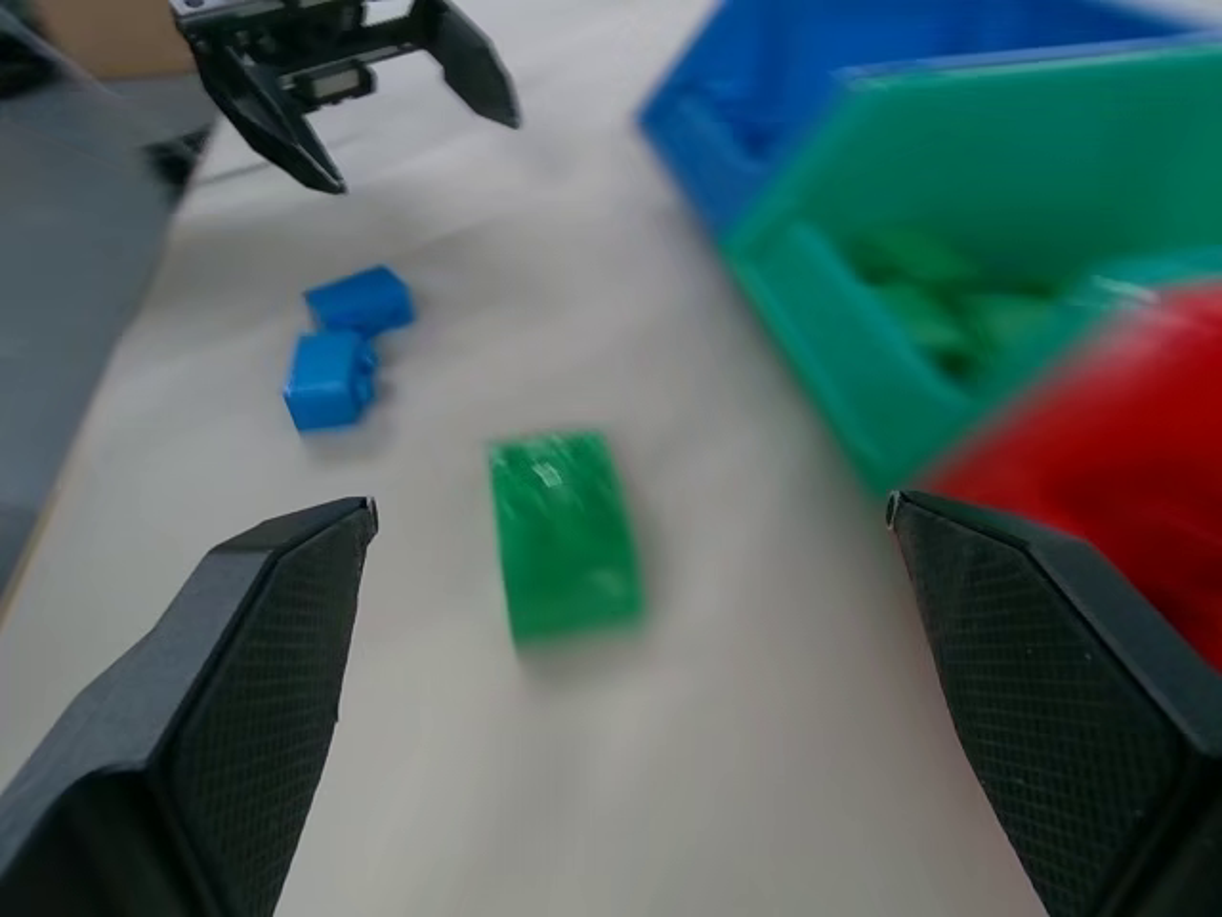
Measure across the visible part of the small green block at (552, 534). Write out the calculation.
Real span: about 3.1 cm
Edge pixels: (499, 543), (629, 523)
Span in the image = sqrt((629 - 499)^2 + (543 - 523)^2) = 132 px
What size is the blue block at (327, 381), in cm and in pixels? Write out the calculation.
Real span: about 2.5 cm
Edge pixels: (287, 381), (373, 381)
Span in the image = 373 - 287 = 86 px
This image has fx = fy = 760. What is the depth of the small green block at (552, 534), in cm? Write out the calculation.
Depth = focal length * real span / span in the image = 760 * 3.1 / 132 = 17.8 cm
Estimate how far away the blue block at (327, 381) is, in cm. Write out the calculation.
Depth = focal length * real span / span in the image = 760 * 2.5 / 86 = 22.1 cm
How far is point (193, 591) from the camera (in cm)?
6.9
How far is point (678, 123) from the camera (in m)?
0.291
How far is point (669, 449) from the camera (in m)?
0.213
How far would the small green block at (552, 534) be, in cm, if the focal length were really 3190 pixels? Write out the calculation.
Depth = focal length * real span / span in the image = 3190 * 3.1 / 132 = 74.9 cm
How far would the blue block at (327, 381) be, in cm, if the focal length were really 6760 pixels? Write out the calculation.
Depth = focal length * real span / span in the image = 6760 * 2.5 / 86 = 196.5 cm
